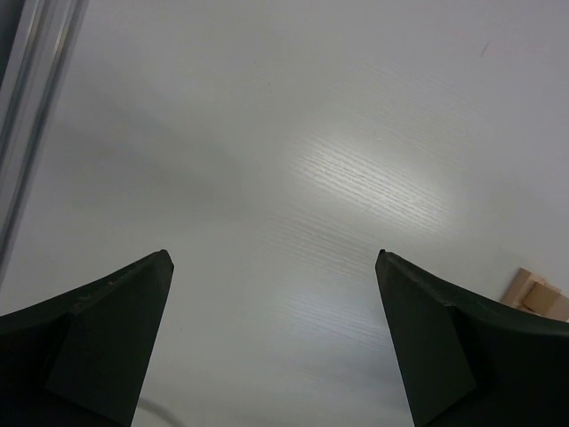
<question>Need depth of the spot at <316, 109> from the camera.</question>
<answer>32.5 cm</answer>
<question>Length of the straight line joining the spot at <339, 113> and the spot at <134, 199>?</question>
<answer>20.7 cm</answer>
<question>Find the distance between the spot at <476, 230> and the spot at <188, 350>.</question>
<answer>33.5 cm</answer>
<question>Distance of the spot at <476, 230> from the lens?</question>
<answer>37.8 cm</answer>
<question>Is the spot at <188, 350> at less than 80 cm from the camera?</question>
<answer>yes</answer>
